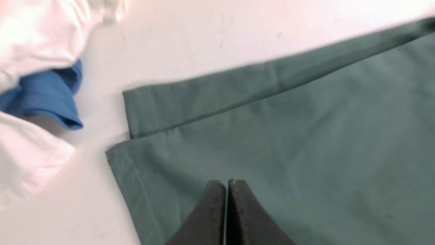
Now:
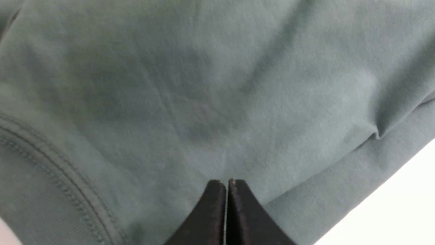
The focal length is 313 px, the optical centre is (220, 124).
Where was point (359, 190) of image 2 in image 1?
out of view
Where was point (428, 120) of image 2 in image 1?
out of view
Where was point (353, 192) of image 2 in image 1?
out of view
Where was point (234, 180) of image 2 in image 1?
on the gripper
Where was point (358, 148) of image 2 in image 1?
out of view
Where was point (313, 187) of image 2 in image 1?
out of view
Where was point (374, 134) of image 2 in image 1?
out of view
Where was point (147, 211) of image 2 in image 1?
out of view
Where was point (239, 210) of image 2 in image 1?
on the gripper
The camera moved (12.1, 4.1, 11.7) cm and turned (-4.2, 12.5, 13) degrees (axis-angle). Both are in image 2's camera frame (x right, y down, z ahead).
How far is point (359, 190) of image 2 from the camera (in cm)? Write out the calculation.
Match in image 1: out of view, so can't triangulate
Depth by eye ≈ 16.7 cm
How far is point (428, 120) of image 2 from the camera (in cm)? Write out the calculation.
Match in image 1: out of view, so can't triangulate
Depth by eye ≈ 17.2 cm
